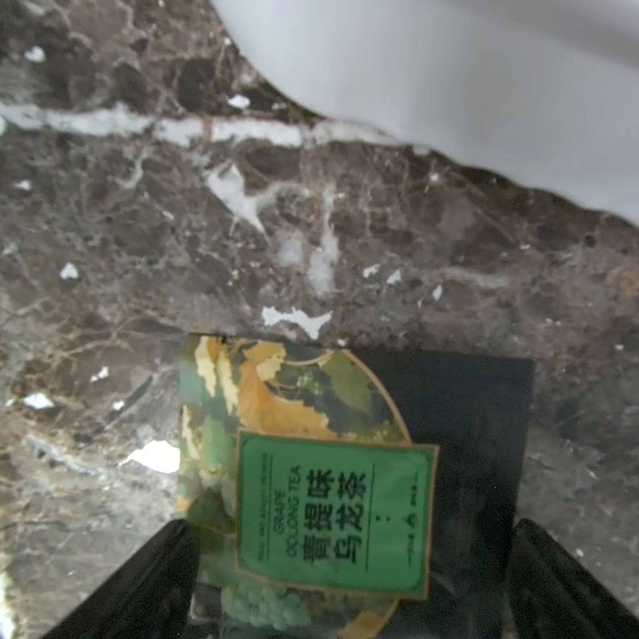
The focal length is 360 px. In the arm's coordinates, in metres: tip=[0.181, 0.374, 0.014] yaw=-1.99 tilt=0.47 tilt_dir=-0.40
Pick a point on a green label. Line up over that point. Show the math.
Green label: at (335, 504)
Where the gripper would land: (347, 532)
Error right in the image: about -0.002 m
Error up in the image: about 0.010 m
Image right, in the arm's axes = (cos(yaw), sin(yaw)) = (cos(-1.99), sin(-1.99)) = (-0.407, -0.913)
Image up, in the arm's axes = (-sin(yaw), cos(yaw)) = (0.913, -0.407)
Move = error right * image right + error up * image up = -0.002 * (-0.407, -0.913) + 0.010 * (0.913, -0.407) = (0.010, -0.002) m
Target = tip + move = (0.181, 0.374) + (0.010, -0.002) = (0.191, 0.372) m
Length of the move = sqrt(0.010^2 + (-0.002)^2) = 0.010 m
Lined up before the move (within 0.02 m)? 0.010 < 0.02, so yes
